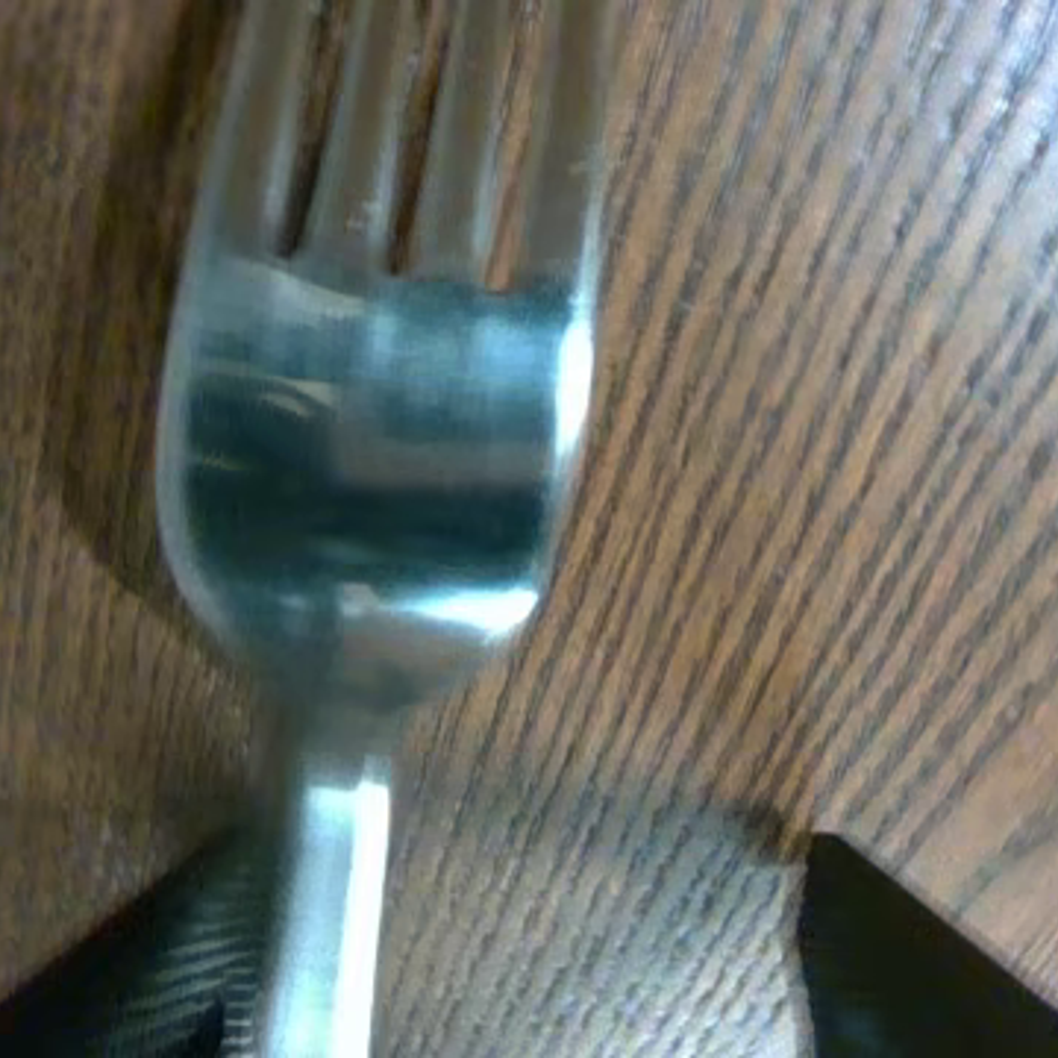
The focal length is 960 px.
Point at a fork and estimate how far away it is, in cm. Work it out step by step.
Position in the image: (377, 383)
Edge pixels: (156, 496), (553, 540)
Size in pixels = sqrt((553 - 156)^2 + (540 - 496)^2) = 399 px
Physical size: about 3.3 cm
Depth = focal length * physical size / size in pixels = 960 * 3.3 / 399 = 7.9 cm
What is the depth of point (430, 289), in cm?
7.1
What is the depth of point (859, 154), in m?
0.07
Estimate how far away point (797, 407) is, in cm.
8.1
